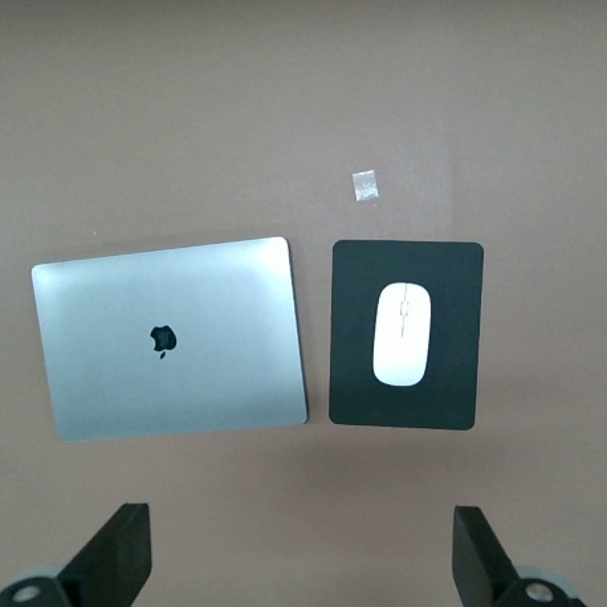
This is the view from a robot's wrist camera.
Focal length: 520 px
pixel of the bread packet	bread packet not visible
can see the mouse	Y
